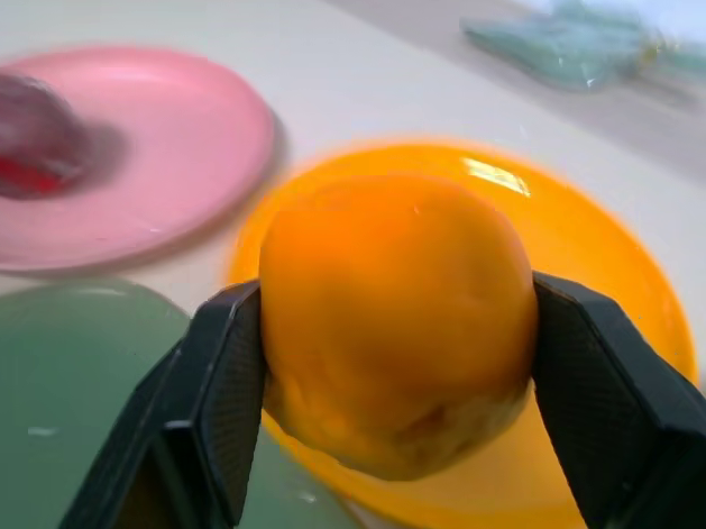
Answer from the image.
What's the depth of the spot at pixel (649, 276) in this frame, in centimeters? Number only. 21.1
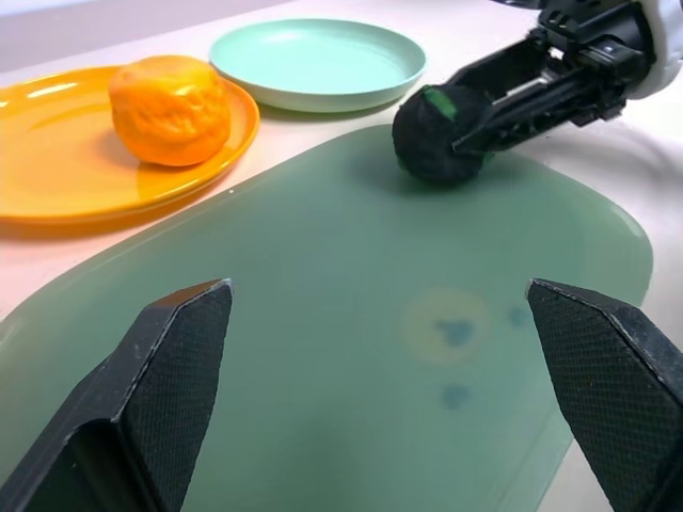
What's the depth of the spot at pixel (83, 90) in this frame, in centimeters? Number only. 33.6
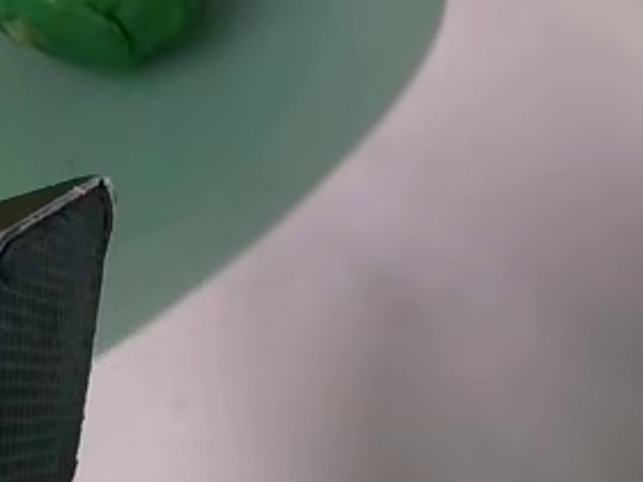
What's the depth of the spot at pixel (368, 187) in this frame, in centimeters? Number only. 19.3
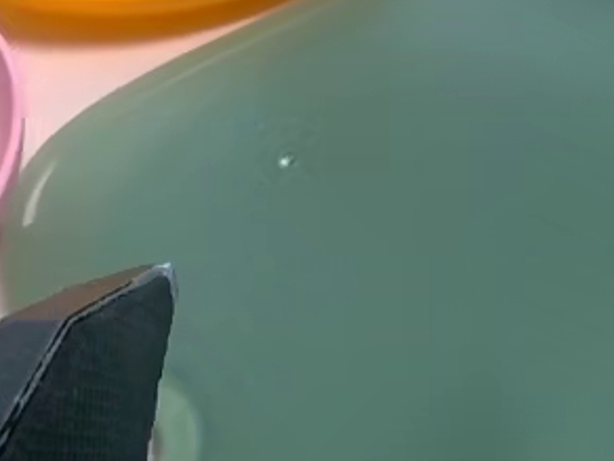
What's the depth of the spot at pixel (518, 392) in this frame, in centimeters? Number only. 16.7
